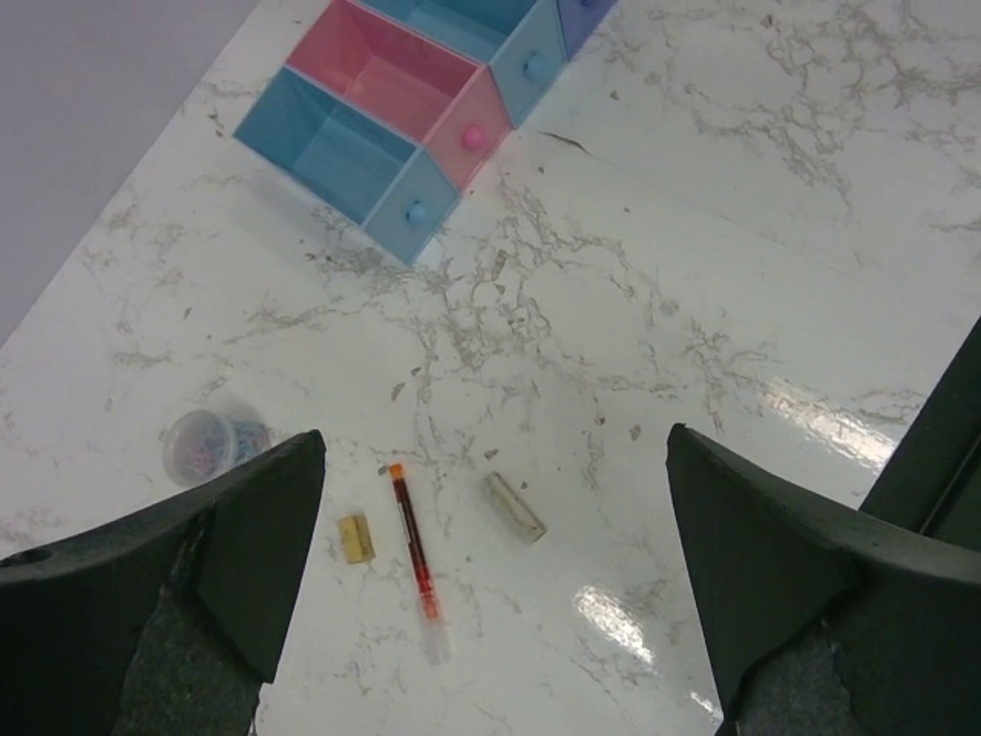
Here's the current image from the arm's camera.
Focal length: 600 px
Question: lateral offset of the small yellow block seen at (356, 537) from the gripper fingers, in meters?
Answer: Left 0.101 m.

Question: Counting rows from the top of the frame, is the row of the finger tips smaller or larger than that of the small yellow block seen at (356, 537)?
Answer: Smaller.

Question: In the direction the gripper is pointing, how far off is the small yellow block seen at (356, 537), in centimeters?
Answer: 10.1 cm.

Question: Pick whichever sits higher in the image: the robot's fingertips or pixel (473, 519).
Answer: The robot's fingertips.

